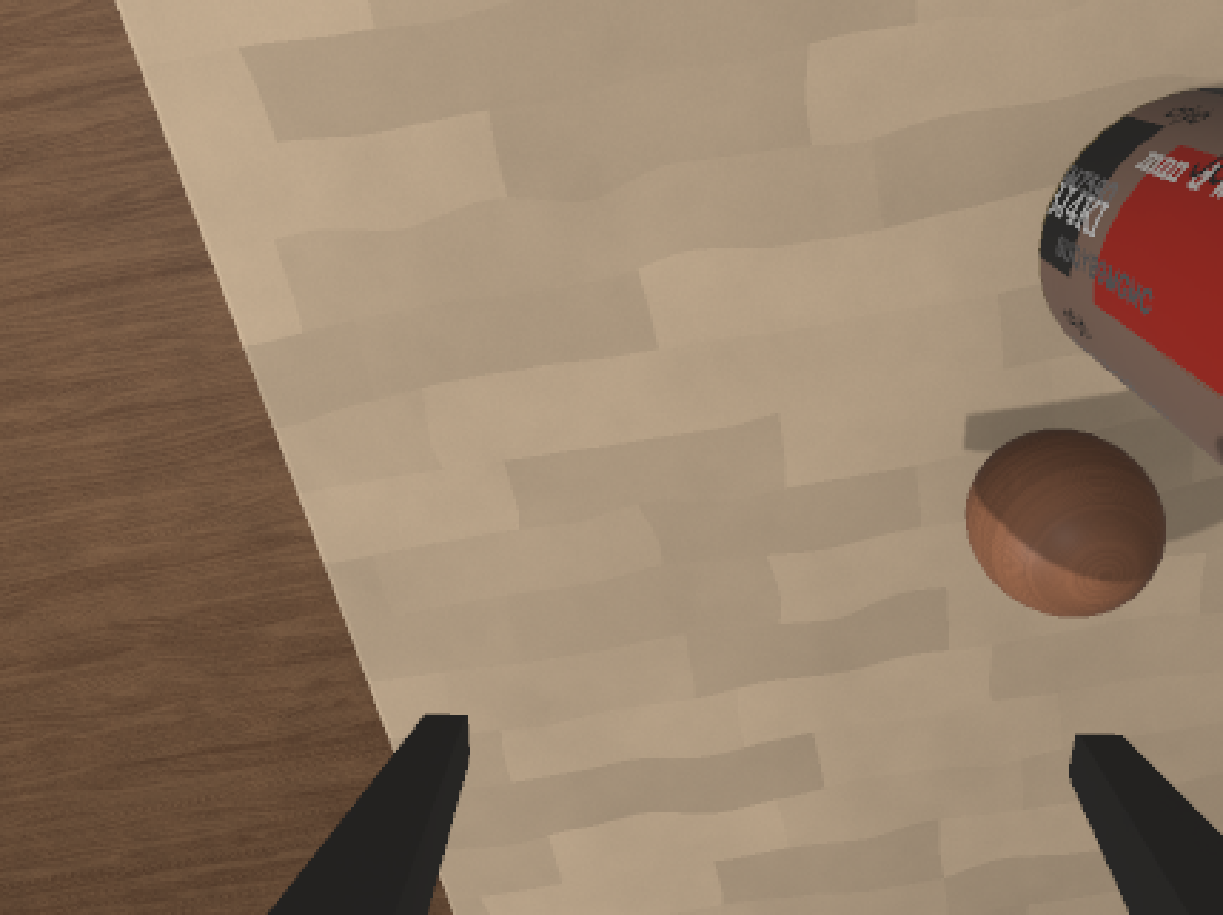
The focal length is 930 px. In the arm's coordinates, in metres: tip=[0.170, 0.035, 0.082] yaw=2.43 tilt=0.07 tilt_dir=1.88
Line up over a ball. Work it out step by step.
Ball: at (1064, 523)
Where the gripper would land: (716, 443)
Error right in the picture: about 0.071 m
Error up in the picture: about 0.000 m
Picture right, in the arm's axes = (cos(yaw), sin(yaw)) = (cos(2.43), sin(2.43)) = (-0.757, 0.653)
Picture up, in the arm's axes = (-sin(yaw), cos(yaw)) = (-0.653, -0.757)
Move = error right * picture right + error up * picture up = 0.071 * (-0.757, 0.653) + 0.000 * (-0.653, -0.757) = (-0.054, 0.046) m
Goal = tip + move = (0.170, 0.035) + (-0.054, 0.046) = (0.116, 0.081) m
Distance to move = sqrt((-0.054)^2 + 0.046^2) = 0.071 m
Lined up to begin with (within 0.02 m)? 0.071 >= 0.02, so no
